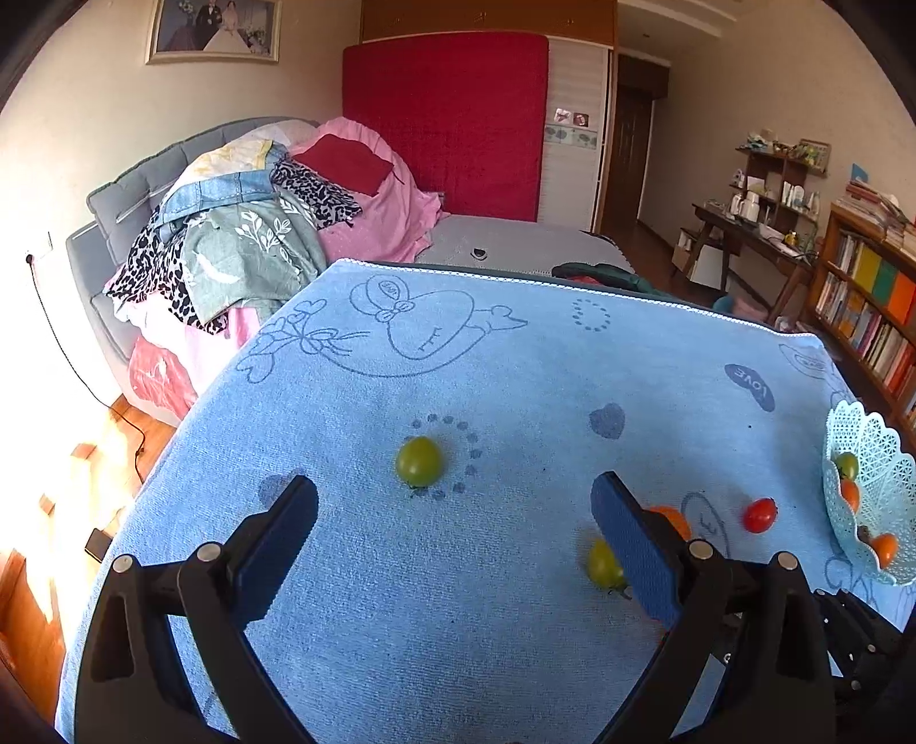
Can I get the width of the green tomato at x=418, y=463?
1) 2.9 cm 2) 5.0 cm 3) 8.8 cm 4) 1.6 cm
1
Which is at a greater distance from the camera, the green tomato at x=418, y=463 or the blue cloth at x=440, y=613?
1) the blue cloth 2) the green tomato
2
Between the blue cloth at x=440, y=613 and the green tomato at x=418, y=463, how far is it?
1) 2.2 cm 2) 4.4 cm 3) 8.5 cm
3
